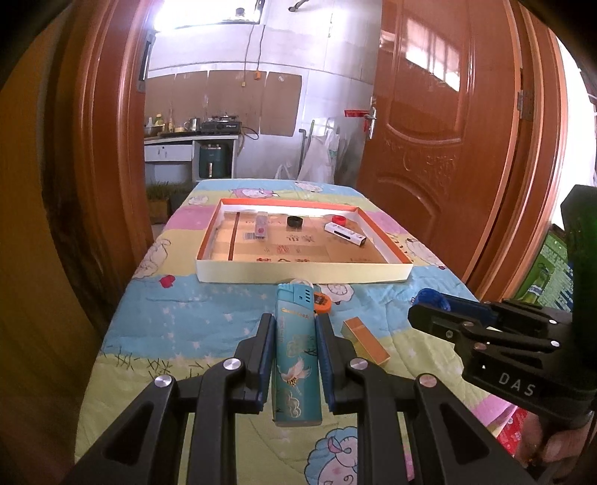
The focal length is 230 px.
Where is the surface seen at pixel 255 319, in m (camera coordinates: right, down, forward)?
(-0.043, 0.062, 0.235)

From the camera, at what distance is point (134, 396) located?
0.130m

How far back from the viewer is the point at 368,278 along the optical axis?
1.008 ft

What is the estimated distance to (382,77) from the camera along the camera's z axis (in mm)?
829

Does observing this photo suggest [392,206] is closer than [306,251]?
No

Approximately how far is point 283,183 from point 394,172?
1.759ft

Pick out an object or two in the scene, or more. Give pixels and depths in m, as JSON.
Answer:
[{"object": "desk", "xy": [179, 321], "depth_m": 0.210}, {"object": "white box", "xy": [345, 235], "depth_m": 0.406}, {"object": "tray", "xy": [299, 275], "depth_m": 0.285}, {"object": "gold box", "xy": [366, 340], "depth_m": 0.205}, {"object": "pink-labelled lighter", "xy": [261, 227], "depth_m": 0.363}, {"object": "teal lighter", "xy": [296, 358], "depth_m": 0.107}]

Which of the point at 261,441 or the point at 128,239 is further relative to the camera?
the point at 128,239

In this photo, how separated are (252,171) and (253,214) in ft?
5.953

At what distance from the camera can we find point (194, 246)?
331 mm

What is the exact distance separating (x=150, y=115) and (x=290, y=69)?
4.683ft

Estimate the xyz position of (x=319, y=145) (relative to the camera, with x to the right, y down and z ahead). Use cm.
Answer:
(16.8, -85.1, 153.8)

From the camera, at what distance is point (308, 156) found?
5.519ft

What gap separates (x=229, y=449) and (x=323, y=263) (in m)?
0.247

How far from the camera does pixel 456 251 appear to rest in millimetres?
612

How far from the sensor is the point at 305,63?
1.597m

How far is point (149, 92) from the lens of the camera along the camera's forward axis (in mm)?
1430

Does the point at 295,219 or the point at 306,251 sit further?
the point at 295,219
